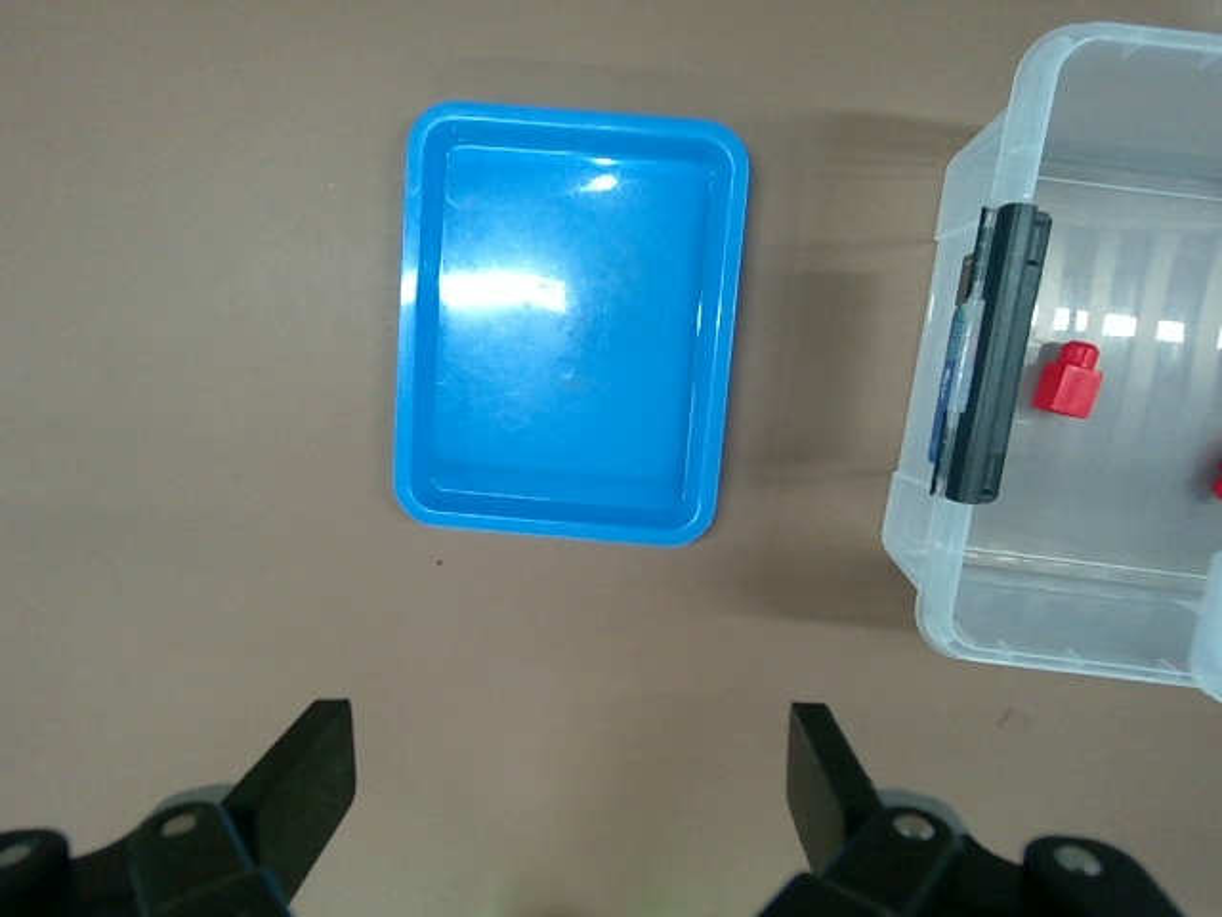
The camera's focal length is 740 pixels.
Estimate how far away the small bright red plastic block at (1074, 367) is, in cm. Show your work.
Actual size ~ 5.8 cm
Opposite edges: (1059, 413), (1083, 343)
Apparent size = sqrt((1083 - 1059)**2 + (413 - 343)**2) = 74 px
Depth = focal length * actual size / apparent size = 740 * 5.8 / 74 = 58.0 cm
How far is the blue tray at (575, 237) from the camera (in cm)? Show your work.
Actual size ~ 33.1 cm
Opposite edges: (548, 533), (582, 112)
Apparent size = sqrt((582 - 548)**2 + (533 - 112)**2) = 422 px
Depth = focal length * actual size / apparent size = 740 * 33.1 / 422 = 58.0 cm
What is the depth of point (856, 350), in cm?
61.1
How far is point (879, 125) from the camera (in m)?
0.58
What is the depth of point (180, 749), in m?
0.68
